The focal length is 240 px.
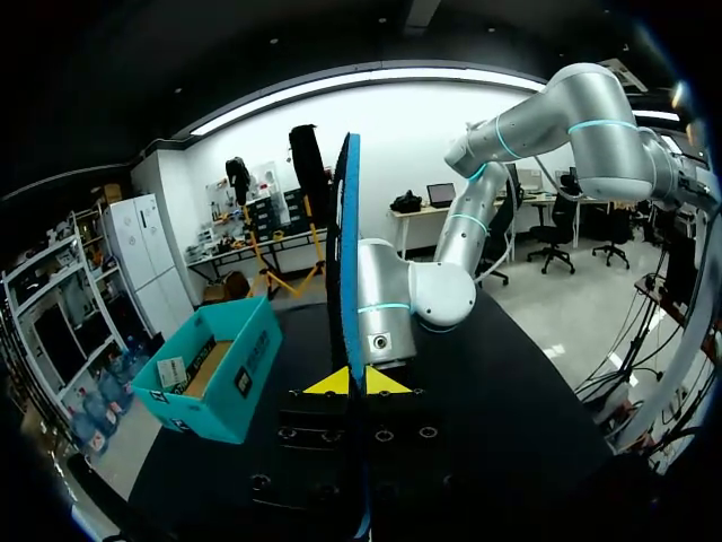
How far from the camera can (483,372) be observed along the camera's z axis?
44.4 centimetres

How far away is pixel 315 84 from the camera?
2.100 metres

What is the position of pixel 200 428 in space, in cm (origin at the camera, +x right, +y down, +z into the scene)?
(-33.8, 32.3, 34.6)

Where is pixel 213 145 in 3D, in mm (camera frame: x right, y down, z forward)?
(-2121, -1922, 2616)

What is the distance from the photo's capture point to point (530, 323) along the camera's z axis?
150.0cm

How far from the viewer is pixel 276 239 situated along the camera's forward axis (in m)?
2.615

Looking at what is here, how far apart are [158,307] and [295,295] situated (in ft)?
5.770

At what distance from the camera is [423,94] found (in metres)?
2.404

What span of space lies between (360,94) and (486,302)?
303.8 cm

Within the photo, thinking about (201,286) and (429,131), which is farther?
(201,286)

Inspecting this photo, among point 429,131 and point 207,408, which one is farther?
point 429,131

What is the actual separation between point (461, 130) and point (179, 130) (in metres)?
3.835

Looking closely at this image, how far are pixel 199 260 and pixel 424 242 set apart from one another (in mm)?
3087

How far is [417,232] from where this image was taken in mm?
2989

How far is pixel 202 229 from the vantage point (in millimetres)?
2992

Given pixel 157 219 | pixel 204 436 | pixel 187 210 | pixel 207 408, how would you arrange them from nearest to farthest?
1. pixel 207 408
2. pixel 204 436
3. pixel 157 219
4. pixel 187 210

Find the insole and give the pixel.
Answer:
(348,248)

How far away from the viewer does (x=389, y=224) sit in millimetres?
2991
